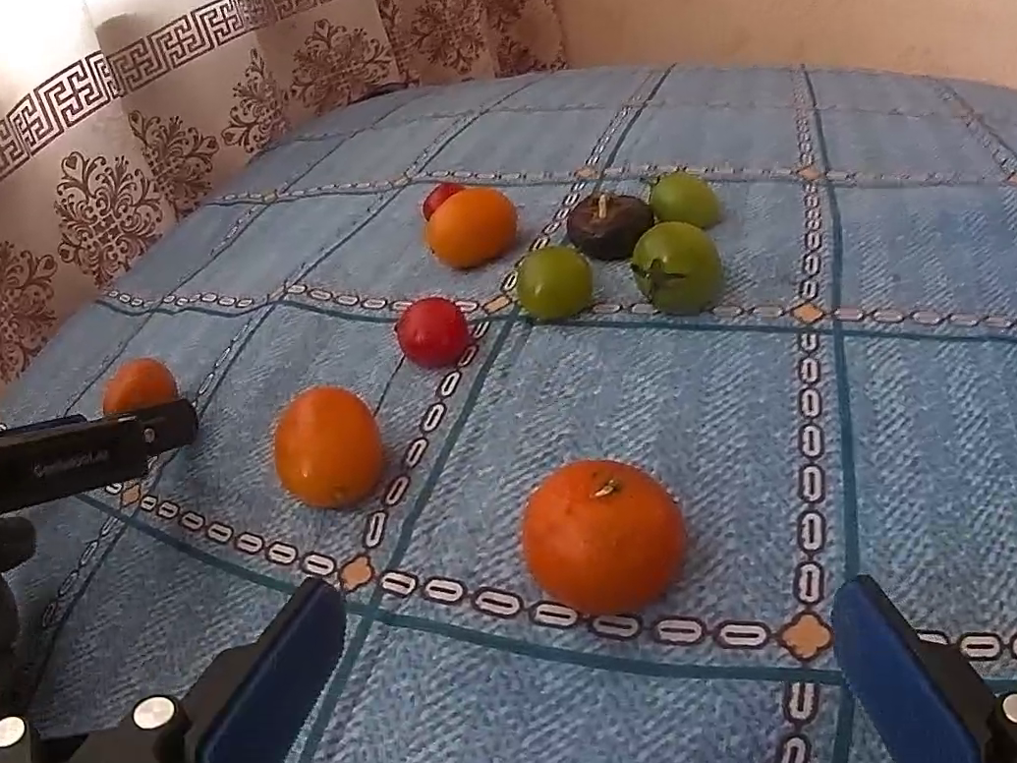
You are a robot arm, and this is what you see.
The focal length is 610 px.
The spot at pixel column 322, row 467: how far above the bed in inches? approximately 0.8in
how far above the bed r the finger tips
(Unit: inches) approximately 0.8in
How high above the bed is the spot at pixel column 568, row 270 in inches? approximately 0.7in
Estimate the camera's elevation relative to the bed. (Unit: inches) approximately 5.4in
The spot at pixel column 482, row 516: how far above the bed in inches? approximately 0.0in
